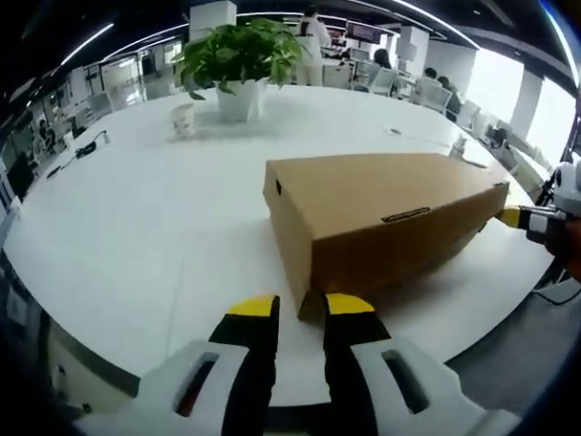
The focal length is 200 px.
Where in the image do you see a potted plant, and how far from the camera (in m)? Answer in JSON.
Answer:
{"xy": [241, 66], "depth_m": 0.374}

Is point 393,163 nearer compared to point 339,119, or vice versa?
point 393,163

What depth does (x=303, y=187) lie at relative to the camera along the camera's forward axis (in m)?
0.15

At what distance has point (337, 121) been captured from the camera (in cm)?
54.9

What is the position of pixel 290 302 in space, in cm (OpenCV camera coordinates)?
(-0.1, 9.1, 20.4)

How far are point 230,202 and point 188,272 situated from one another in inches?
5.03

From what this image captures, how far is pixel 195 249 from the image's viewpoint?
24.1cm

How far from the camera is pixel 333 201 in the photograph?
13.0 centimetres

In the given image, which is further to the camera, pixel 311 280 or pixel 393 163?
pixel 393 163

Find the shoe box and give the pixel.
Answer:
(381, 219)

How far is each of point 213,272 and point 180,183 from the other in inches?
7.88

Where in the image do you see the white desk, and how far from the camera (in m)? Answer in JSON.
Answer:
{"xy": [133, 233], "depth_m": 0.247}

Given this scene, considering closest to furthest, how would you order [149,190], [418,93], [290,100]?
[149,190] < [290,100] < [418,93]

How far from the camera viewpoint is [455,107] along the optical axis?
2.21 m

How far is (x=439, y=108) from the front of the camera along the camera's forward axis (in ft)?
7.34

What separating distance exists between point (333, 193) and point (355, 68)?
151.64 inches

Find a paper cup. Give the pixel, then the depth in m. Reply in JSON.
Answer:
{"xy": [182, 119], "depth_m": 0.410}

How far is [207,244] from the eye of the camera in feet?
0.81

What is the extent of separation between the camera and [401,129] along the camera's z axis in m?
0.57

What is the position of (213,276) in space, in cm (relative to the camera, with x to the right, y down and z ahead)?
(-9.0, 6.9, 21.9)

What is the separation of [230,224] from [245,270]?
7.5cm
